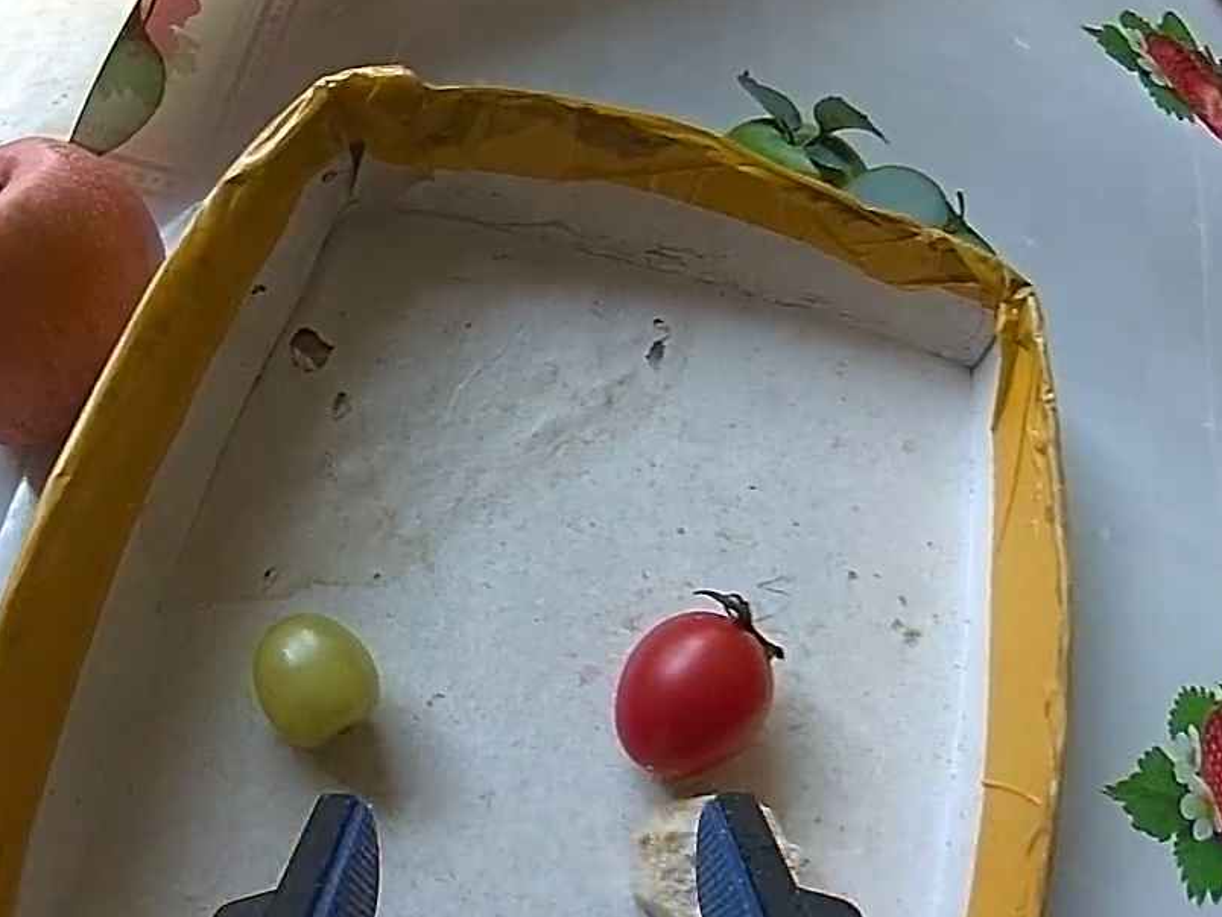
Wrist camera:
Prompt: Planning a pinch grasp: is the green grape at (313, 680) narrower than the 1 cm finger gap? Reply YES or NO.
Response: NO

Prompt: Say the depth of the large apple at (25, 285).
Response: 17 cm

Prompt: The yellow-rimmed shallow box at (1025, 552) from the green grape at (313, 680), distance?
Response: 15 cm

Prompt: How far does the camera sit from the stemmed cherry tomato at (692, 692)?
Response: 17 cm

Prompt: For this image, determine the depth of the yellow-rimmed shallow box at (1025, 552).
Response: 19 cm

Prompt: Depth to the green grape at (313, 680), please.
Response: 17 cm

